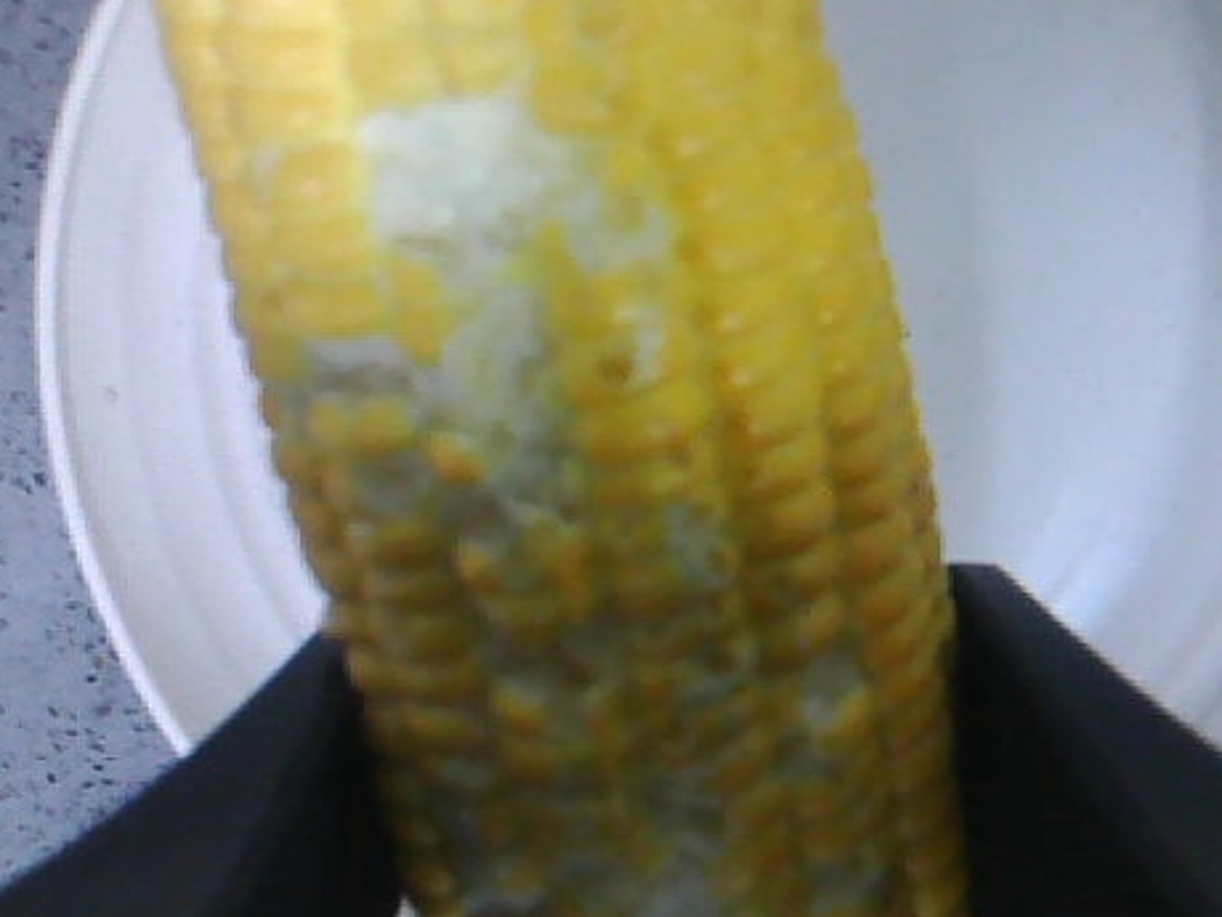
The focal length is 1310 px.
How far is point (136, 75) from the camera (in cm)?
19.0
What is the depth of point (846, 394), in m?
0.094
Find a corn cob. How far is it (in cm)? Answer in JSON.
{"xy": [519, 115], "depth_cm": 8.3}
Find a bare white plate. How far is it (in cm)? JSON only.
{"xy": [1172, 134], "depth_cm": 16.4}
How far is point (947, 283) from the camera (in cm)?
17.8
